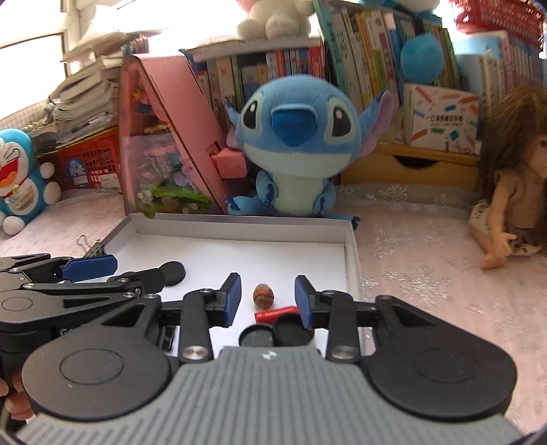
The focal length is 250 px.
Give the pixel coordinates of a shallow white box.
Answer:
(350, 245)

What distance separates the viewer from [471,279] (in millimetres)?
215

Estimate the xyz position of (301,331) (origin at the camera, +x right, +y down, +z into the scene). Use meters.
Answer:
(0.025, 0.090, 0.187)

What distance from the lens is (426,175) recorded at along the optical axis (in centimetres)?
33.2

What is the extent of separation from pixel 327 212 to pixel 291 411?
0.269 meters

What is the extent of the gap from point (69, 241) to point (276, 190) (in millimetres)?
358

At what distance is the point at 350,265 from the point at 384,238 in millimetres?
82

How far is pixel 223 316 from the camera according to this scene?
0.306ft

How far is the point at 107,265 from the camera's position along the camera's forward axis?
0.593ft

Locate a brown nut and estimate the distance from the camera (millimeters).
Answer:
(263, 294), 218 millimeters

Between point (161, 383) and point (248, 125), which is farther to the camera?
point (248, 125)

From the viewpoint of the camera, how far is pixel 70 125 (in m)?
0.387

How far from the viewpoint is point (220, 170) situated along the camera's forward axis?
0.333 meters

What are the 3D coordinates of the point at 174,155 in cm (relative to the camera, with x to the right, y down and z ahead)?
(-12.6, -8.2, 31.5)

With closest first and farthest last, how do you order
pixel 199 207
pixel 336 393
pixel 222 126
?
pixel 336 393
pixel 199 207
pixel 222 126

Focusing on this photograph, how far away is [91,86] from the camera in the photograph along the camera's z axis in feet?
1.110

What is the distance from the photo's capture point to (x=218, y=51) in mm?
335

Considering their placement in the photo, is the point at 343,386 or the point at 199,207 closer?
the point at 343,386

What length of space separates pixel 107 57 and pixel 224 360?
50.7 cm

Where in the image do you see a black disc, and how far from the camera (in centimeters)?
(175, 273), 25.9 centimeters

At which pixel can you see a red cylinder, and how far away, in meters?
(277, 312), 0.205 meters
